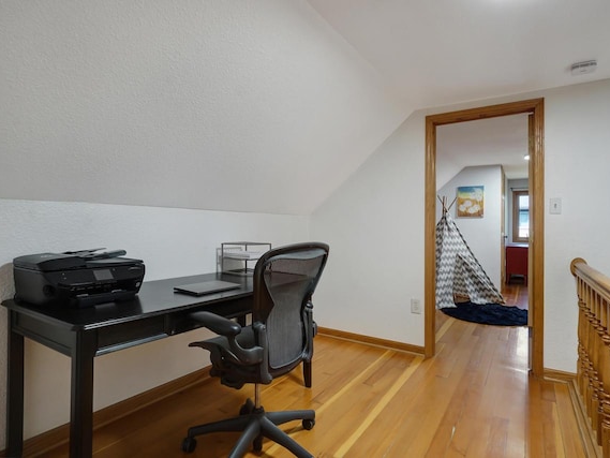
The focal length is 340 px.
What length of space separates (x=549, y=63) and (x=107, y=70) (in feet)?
7.92

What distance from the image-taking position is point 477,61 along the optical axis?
206 centimetres

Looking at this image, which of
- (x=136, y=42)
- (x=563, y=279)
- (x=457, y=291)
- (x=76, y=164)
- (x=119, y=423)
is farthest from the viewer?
(x=457, y=291)

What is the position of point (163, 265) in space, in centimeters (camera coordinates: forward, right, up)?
(212, -86, -22)

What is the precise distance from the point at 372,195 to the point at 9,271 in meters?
2.54

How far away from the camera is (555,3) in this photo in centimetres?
150

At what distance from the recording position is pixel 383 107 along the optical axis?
2634 millimetres

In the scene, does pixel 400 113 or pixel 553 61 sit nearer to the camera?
pixel 553 61

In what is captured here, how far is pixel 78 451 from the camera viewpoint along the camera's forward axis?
116 centimetres

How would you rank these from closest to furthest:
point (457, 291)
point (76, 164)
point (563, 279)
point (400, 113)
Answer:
1. point (76, 164)
2. point (563, 279)
3. point (400, 113)
4. point (457, 291)

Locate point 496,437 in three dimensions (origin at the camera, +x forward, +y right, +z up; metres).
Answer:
(1.76, 1.01, -1.09)

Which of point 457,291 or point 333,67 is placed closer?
point 333,67

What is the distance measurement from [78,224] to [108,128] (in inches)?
21.7

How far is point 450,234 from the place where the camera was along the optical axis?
4715 millimetres

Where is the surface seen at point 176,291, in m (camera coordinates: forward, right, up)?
(1.75, -0.65, -0.32)

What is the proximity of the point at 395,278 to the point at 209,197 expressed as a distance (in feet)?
5.67

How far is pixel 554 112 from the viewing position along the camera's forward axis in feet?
7.87

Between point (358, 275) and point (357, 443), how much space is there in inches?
65.2

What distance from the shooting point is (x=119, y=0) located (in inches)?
46.4

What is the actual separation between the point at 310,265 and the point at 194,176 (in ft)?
3.12

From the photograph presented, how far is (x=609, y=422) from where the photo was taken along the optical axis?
1239mm

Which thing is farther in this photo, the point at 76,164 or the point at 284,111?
the point at 284,111

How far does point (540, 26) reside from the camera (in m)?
1.68
